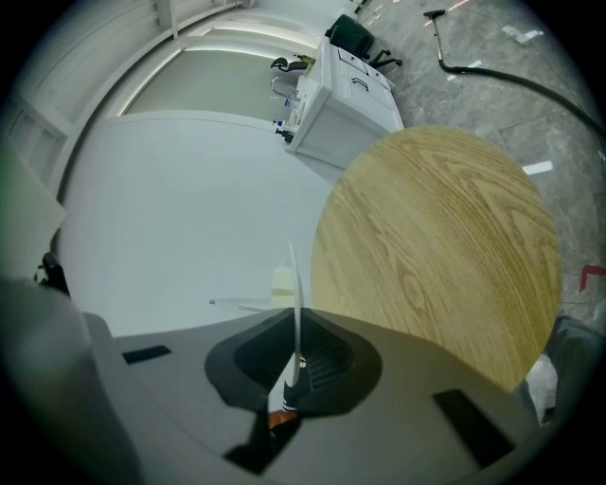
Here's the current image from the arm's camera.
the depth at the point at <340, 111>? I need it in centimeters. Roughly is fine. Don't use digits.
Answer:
Forty-nine centimetres
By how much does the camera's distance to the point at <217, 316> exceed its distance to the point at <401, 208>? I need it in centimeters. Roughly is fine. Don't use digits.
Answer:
Forty-seven centimetres
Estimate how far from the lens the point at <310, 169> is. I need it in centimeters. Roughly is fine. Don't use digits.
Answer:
Eighty-seven centimetres
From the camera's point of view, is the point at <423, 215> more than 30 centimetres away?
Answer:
No
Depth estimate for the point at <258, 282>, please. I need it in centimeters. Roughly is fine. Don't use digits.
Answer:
Seventy-five centimetres
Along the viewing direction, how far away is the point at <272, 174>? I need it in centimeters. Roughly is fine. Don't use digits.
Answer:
Seventy-eight centimetres
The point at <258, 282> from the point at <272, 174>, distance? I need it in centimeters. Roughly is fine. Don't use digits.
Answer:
Sixty-two centimetres
